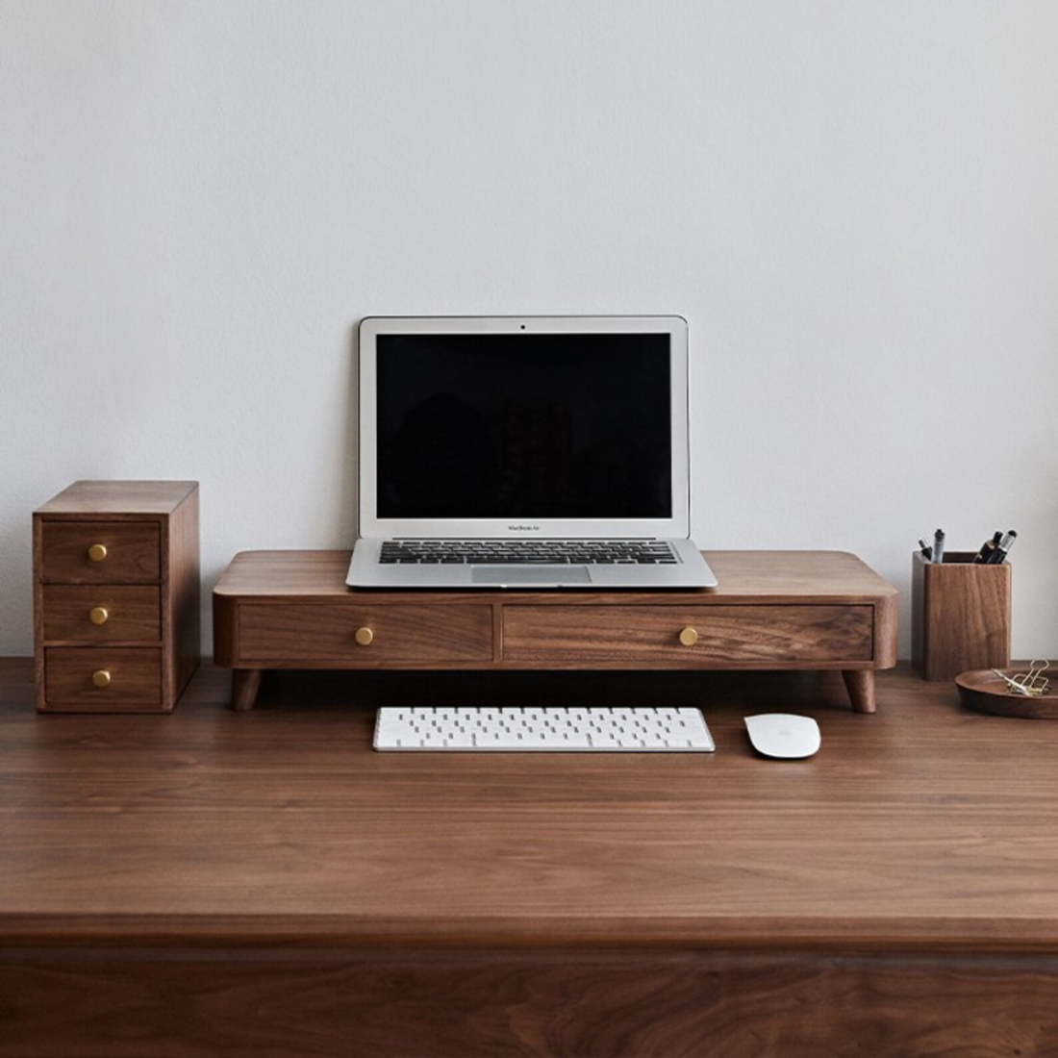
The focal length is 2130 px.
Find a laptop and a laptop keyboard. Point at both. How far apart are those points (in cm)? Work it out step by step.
Laptop: pixel (525, 453), depth ≈ 201.9 cm
Laptop keyboard: pixel (527, 552), depth ≈ 196.6 cm
Offset in the image plane ≈ 9.4 cm
Depth offset = 201.9 - 196.6 = 5.3 cm
Straight-line distance = √(offset in the image plane² + depth offset²) = √(9.4² + 5.3²) = 10.8 cm
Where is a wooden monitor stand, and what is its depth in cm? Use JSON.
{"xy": [562, 625], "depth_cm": 185.6}
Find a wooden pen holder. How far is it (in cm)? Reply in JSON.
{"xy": [959, 615], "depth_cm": 197.3}
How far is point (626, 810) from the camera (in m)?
1.65
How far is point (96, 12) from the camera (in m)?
1.98
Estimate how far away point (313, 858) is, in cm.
156.0
